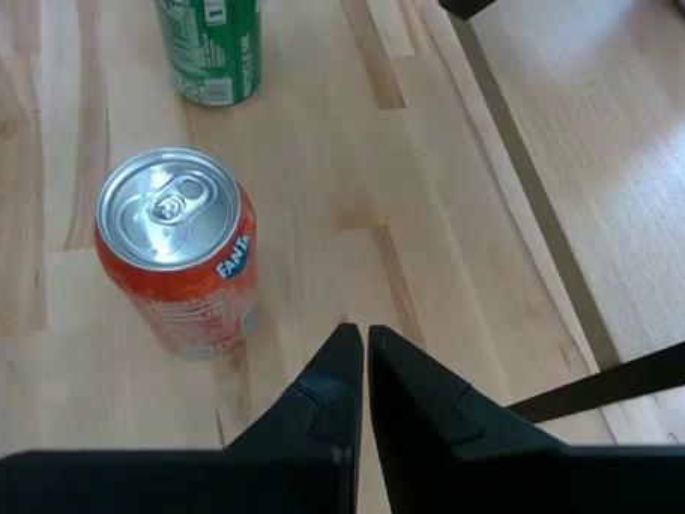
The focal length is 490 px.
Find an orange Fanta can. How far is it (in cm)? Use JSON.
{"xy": [176, 247], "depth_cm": 18.3}
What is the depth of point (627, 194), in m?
0.186
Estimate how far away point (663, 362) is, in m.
0.139
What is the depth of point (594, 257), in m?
0.173
